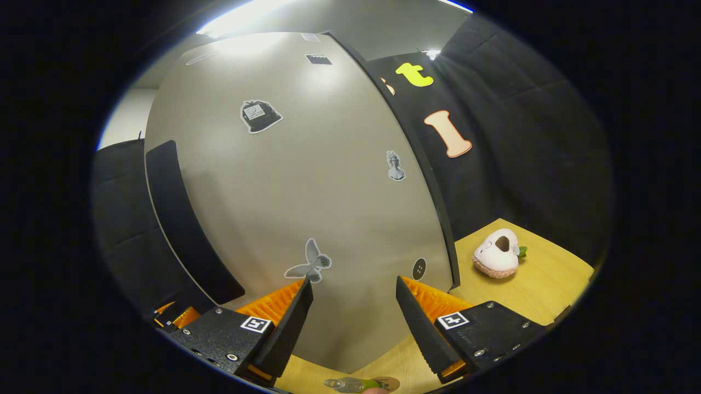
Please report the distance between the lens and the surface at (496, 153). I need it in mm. 685 millimeters
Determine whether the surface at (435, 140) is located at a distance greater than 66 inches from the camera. no
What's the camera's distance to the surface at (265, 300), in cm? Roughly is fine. 9 centimeters
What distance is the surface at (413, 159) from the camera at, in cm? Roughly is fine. 29 centimeters
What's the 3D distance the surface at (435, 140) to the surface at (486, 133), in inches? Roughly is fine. 13 inches
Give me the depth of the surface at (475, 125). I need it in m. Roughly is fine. 0.72 meters
